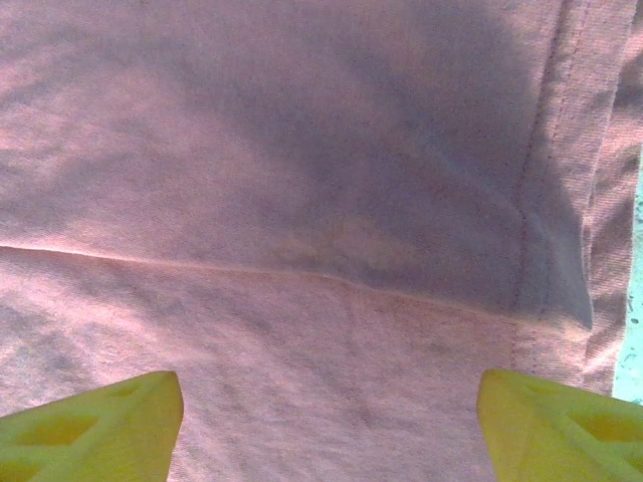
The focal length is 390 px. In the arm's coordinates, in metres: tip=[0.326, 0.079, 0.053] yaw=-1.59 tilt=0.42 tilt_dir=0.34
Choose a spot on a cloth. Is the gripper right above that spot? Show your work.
Cloth: at (329, 210)
Spot straight below the gripper: (347, 336)
Gap right in the picture: about -0.006 m
Gap up in the picture: about 0.043 m
Picture right, in the arm's axes = (cos(yaw), sin(yaw)) = (cos(-1.59), sin(-1.59)) = (-0.019, -1.000)
Picture up, in the arm's axes = (-sin(yaw), cos(yaw)) = (1.000, -0.019)
Move = gap right * picture right + gap up * picture up = -0.006 * (-0.019, -1.000) + 0.043 * (1.000, -0.019) = (0.043, 0.005) m
New position = tip + move = (0.326, 0.079) + (0.043, 0.005) = (0.369, 0.084) m
Length of the move = sqrt(0.043^2 + 0.005^2) = 0.043 m
Lined up (within 0.02 m)? 0.043 >= 0.02, so no
